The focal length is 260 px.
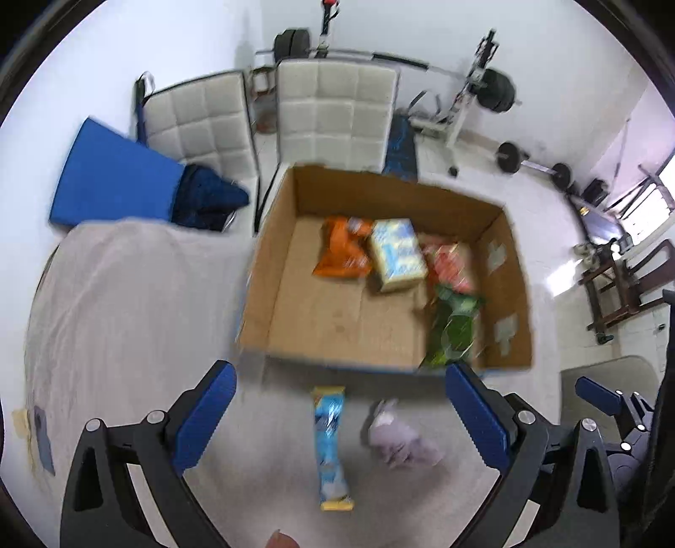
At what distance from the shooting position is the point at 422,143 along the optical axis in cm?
171.8

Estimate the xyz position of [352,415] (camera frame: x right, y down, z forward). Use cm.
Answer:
(1.7, 17.1, 31.3)

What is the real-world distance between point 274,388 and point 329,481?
144 mm

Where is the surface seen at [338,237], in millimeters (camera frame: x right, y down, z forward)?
(0, -65, 348)

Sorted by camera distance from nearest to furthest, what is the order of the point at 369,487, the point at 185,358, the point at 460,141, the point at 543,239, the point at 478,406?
the point at 478,406 < the point at 369,487 < the point at 185,358 < the point at 543,239 < the point at 460,141

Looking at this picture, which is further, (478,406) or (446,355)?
(446,355)

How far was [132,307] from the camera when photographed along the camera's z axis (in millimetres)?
332

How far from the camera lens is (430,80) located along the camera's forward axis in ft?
4.40

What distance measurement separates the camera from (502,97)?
102.1 cm

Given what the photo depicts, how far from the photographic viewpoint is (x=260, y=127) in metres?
1.63

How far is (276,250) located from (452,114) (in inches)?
76.09

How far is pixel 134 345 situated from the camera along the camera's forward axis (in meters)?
0.31

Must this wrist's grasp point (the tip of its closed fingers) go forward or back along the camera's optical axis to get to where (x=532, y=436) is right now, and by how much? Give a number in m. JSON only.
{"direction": "back", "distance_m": 0.078}

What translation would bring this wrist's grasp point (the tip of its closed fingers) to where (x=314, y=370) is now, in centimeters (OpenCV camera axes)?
(-3.3, 7.8, 20.2)

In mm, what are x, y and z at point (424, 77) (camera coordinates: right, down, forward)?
(609, -1496, 1333)

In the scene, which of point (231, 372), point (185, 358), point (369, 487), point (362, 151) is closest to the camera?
point (231, 372)

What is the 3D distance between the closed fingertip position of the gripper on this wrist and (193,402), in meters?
0.08

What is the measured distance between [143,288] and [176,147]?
2.137ft

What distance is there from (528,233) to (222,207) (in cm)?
187.9

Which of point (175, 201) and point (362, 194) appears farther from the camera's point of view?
point (175, 201)

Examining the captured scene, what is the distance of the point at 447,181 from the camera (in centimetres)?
155.6

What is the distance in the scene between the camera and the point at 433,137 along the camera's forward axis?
1.78m

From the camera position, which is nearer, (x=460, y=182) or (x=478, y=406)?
(x=478, y=406)

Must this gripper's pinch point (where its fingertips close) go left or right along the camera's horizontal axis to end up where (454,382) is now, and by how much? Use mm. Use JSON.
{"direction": "right", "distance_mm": 50}

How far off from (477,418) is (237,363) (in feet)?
1.05

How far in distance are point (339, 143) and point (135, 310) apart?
83.2cm

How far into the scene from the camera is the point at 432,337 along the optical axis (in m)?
0.33
